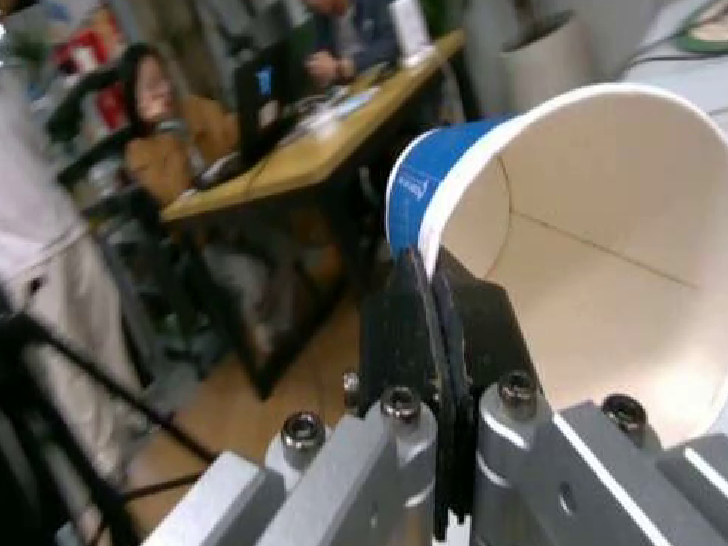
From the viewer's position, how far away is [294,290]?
2.192 m

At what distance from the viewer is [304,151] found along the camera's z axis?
4.728ft

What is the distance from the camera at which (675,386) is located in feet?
0.539

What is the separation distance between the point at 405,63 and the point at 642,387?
4.964 ft

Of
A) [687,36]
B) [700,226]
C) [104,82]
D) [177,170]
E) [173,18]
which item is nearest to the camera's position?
[700,226]

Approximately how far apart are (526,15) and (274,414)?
1.783 meters

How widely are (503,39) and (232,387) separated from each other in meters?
2.016

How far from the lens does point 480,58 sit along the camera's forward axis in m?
2.788

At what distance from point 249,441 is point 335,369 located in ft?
1.329

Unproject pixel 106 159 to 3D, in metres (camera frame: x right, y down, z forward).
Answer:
(-1.417, -0.469, 2.660)

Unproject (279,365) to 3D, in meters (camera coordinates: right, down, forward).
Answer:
(-0.377, 0.306, 2.162)

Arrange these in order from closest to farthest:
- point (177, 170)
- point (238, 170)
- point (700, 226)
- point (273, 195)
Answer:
point (700, 226), point (273, 195), point (238, 170), point (177, 170)

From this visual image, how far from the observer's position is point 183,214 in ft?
5.785

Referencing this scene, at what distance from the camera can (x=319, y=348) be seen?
7.227 ft

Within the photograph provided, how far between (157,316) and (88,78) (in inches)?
39.53

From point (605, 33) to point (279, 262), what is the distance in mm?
1763

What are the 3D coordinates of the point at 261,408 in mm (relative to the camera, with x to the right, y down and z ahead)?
(-439, 433, 2077)

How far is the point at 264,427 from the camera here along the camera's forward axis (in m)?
1.961

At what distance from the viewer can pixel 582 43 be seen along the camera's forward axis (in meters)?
2.175

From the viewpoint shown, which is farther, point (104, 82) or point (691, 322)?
point (104, 82)

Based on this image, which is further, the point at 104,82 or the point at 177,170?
the point at 104,82

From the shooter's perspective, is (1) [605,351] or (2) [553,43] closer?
(1) [605,351]

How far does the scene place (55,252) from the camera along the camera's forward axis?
6.618ft
